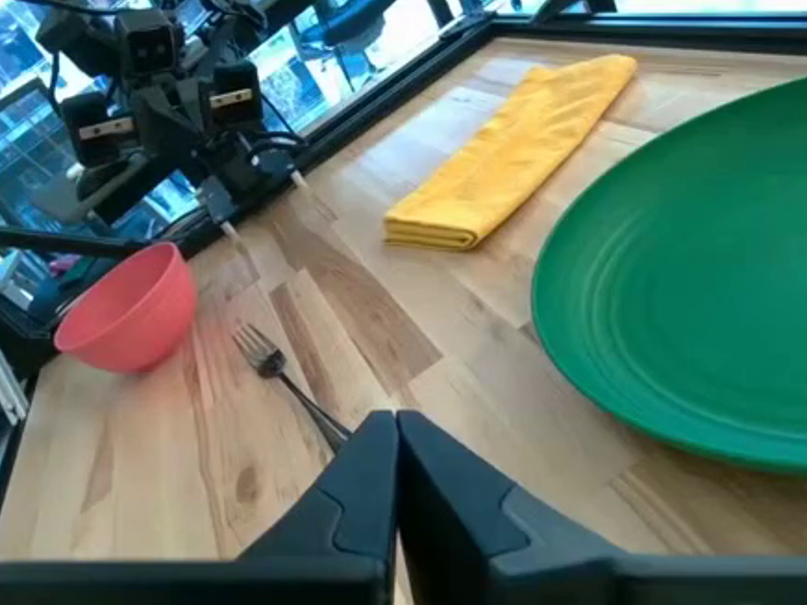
1. On which side, left or right, of the fingers is the plate near x=748, y=296? Answer in JSON.
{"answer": "right"}
2. how far till the fingertips are even with the plate near x=748, y=296
Measure in inches. No need to be exact. Answer in JSON.
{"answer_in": 8}
